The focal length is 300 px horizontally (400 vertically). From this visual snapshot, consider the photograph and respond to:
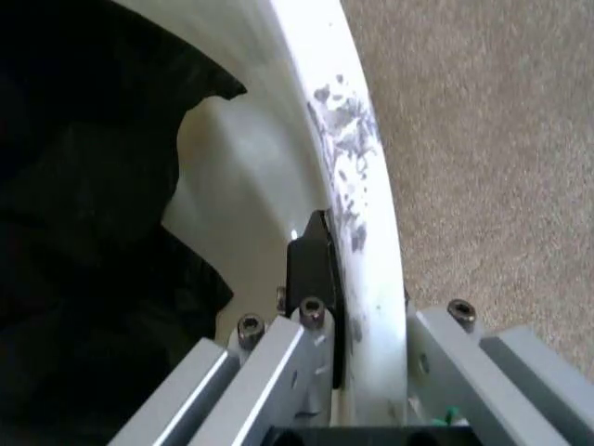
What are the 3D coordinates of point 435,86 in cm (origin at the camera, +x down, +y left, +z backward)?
(-11.1, -15.3, -32.6)

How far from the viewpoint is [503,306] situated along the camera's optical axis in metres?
0.31

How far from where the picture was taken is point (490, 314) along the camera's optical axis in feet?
1.02

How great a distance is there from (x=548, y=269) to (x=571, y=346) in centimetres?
6.0

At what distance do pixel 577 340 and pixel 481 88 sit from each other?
213 mm

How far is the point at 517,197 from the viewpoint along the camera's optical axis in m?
0.31

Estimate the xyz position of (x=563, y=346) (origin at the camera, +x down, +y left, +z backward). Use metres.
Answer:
(0.092, -0.270, -0.300)

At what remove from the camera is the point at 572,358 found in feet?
0.99

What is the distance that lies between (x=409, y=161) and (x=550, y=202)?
0.14 meters

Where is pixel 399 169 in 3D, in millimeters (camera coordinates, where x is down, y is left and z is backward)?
(-44, -113, -326)

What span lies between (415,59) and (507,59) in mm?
94

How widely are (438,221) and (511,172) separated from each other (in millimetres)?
83

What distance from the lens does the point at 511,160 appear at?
0.31 meters

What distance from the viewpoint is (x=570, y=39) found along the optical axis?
0.31 metres

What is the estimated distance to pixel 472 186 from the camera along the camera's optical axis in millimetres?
315

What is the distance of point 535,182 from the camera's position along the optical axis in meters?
0.31

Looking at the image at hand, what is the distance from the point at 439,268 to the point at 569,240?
127 millimetres

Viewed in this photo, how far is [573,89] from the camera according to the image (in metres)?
0.31
